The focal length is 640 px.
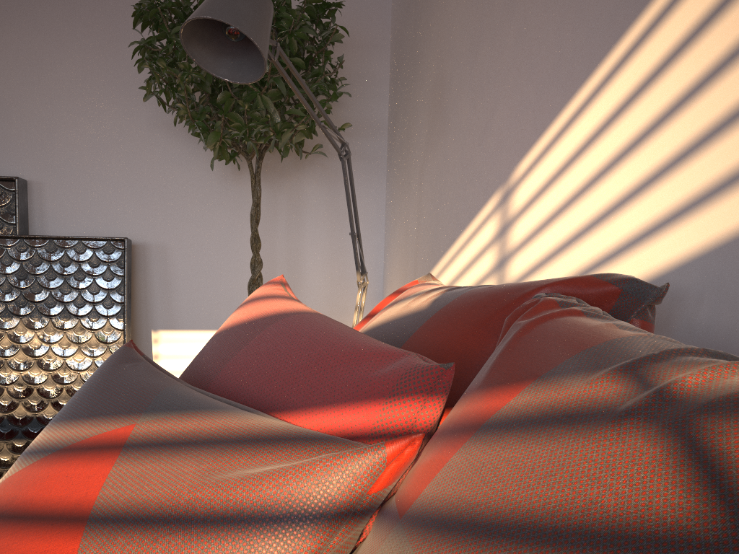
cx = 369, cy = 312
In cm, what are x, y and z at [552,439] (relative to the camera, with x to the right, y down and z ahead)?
(12, 8, 41)

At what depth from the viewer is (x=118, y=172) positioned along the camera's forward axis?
267 centimetres

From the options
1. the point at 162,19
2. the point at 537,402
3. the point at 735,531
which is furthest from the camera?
the point at 162,19

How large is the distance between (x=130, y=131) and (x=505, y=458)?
2617 millimetres

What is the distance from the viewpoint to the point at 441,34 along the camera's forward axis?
75.6 inches

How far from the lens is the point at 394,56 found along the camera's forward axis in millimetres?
2669

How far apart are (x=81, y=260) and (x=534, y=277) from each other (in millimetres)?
1960

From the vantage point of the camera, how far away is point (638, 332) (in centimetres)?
54

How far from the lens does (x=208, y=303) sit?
279 centimetres

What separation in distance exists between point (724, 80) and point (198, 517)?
708 millimetres

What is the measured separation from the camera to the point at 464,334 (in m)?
0.81

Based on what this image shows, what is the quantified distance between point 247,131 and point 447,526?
1.98m

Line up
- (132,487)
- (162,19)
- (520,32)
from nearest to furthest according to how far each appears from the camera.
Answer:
(132,487)
(520,32)
(162,19)

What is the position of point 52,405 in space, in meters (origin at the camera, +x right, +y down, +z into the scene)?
(-1.25, 0.37, 2.51)

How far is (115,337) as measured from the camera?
8.36ft

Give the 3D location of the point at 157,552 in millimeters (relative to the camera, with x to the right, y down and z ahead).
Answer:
(-168, 191, 508)

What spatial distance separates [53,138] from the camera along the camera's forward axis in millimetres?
2613

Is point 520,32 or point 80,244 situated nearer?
point 520,32

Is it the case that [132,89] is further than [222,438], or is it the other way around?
[132,89]

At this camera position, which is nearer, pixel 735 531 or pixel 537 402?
pixel 735 531

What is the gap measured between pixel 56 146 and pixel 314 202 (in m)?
1.07

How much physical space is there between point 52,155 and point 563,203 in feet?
7.47

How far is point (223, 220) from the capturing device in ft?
9.04
